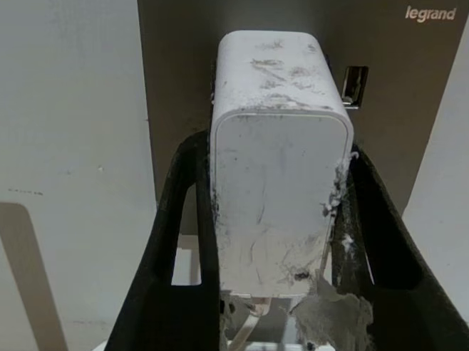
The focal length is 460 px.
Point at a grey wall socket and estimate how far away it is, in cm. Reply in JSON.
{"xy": [413, 82], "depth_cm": 13.4}
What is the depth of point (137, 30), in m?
0.140
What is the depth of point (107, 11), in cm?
13.7
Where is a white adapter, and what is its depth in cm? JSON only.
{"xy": [279, 189], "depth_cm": 10.3}
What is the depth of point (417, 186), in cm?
16.8
